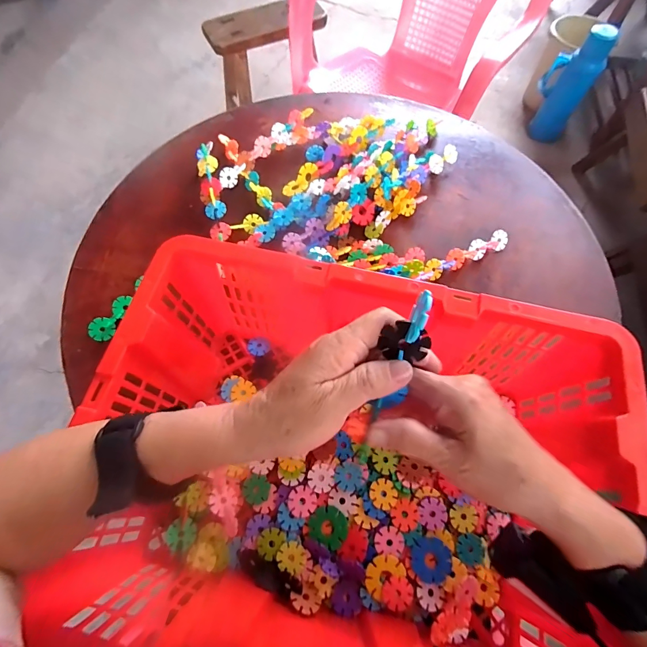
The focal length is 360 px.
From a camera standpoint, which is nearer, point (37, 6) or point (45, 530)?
point (45, 530)

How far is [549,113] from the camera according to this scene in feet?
4.225

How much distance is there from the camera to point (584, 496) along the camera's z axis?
21.2cm

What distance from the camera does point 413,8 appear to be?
95.4cm

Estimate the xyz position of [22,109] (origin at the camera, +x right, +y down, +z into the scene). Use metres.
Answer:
(-1.172, -0.834, 1.386)

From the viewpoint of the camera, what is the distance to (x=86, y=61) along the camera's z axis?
1471mm

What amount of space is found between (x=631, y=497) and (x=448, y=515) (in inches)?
6.72

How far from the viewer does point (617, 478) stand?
0.988ft

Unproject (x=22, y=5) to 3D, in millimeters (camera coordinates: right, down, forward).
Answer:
(-1267, -1340, 1502)

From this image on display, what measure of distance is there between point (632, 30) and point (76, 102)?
7.995ft

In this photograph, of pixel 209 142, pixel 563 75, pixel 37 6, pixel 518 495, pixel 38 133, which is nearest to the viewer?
pixel 518 495

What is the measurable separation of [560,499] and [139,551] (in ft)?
1.329

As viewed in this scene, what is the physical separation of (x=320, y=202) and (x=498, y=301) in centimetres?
30.8

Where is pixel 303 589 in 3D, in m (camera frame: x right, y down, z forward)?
(-0.021, 0.274, 0.366)

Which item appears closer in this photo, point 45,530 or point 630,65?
point 45,530

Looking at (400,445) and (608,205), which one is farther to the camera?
(608,205)

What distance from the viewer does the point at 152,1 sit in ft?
5.206

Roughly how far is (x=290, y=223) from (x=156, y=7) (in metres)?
1.745

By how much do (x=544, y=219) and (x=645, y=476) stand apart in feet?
1.380

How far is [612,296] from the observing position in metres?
0.528

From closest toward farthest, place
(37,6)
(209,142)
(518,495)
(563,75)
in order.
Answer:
(518,495) < (209,142) < (563,75) < (37,6)

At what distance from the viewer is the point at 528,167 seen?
2.109ft

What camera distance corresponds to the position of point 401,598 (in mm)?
368
